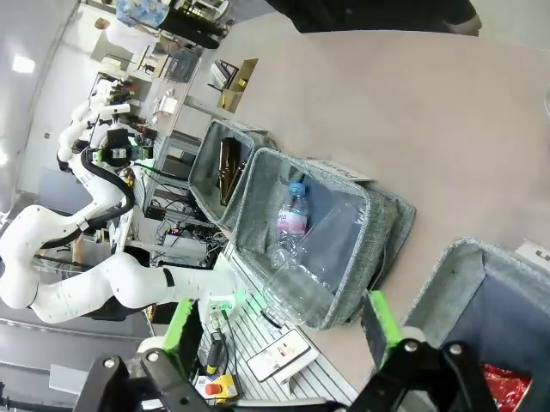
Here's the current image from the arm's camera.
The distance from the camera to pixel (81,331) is 2.596 meters.
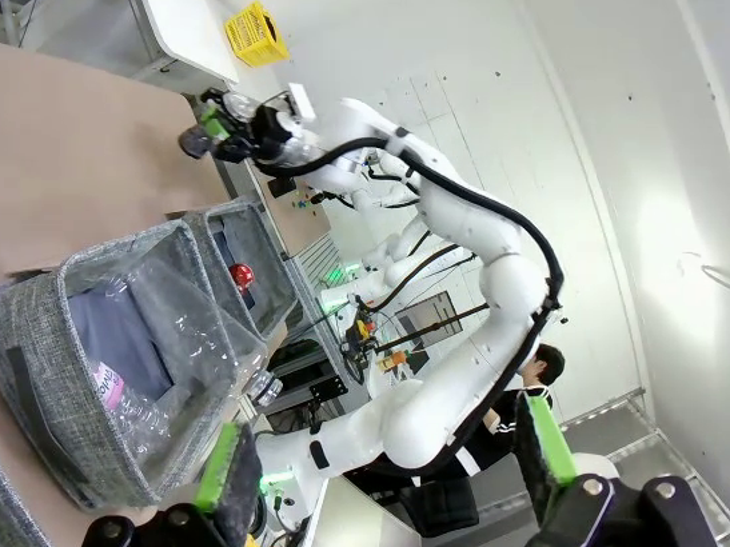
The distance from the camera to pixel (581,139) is 3.103 meters.
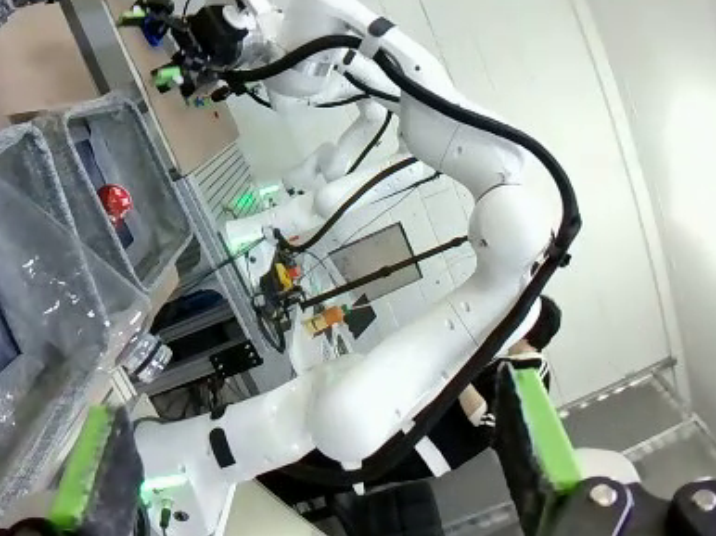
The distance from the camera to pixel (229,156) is 2.519 meters.
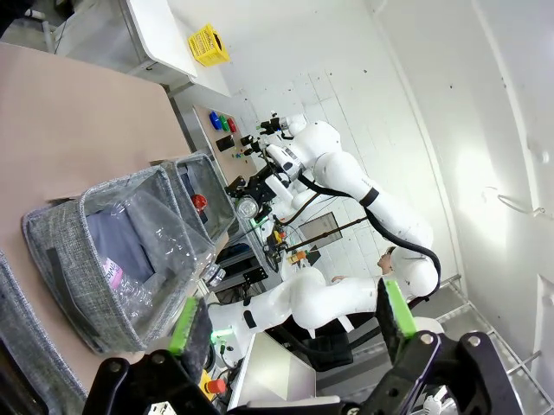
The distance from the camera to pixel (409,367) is 0.081 meters.
